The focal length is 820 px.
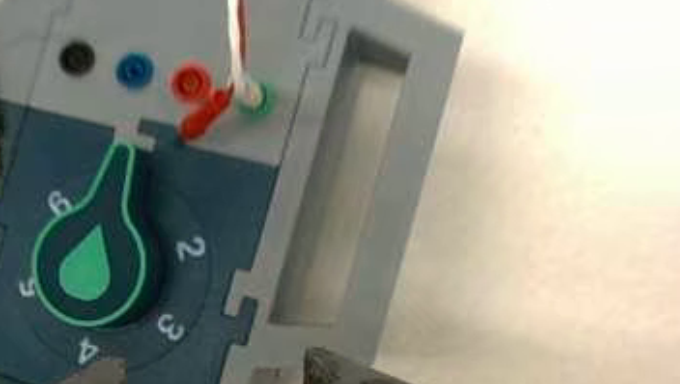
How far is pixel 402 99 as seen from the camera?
28.5 cm

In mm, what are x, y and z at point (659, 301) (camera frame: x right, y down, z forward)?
(123, 44, 355)

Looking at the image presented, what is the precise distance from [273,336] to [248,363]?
13 millimetres

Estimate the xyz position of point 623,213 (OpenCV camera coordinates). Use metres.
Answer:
(0.110, 0.009, 0.360)

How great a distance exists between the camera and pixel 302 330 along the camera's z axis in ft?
0.910

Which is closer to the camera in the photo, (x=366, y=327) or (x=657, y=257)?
(x=366, y=327)

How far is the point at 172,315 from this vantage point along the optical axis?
0.281 meters

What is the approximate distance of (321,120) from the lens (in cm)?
28.6

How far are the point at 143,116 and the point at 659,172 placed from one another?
0.684ft

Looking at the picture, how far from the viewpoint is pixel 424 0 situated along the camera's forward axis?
0.378 m

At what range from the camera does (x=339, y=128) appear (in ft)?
1.139

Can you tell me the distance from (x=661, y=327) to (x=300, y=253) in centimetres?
14.9

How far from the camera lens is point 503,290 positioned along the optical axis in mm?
360

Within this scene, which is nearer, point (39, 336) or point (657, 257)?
point (39, 336)

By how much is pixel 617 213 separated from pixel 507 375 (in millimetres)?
79

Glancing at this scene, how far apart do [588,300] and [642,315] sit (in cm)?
2.1

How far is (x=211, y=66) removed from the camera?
0.958ft

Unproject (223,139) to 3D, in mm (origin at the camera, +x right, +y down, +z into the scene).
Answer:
(-42, -18, 288)

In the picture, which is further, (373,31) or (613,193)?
(613,193)

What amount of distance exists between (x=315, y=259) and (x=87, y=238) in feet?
0.386

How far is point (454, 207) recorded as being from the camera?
366 millimetres
